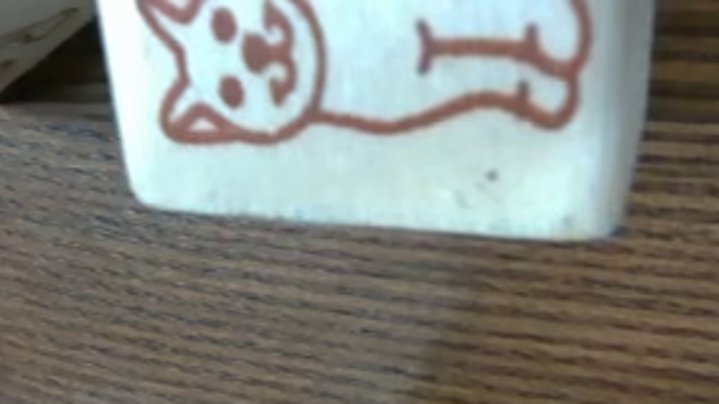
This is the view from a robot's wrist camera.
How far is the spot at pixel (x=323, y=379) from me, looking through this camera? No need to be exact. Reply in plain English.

The camera sees the spot at pixel (x=323, y=379) at a depth of 91 millimeters.

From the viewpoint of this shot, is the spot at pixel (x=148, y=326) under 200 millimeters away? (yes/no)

yes

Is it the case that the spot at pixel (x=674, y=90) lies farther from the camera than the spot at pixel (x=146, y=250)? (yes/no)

no

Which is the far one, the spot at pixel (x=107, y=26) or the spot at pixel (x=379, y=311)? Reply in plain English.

Depth comparison of the spot at pixel (x=107, y=26) and the spot at pixel (x=379, y=311): the farther is the spot at pixel (x=379, y=311).

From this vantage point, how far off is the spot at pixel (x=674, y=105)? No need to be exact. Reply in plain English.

Looking through the camera, the spot at pixel (x=674, y=105) is about 69 millimeters away.

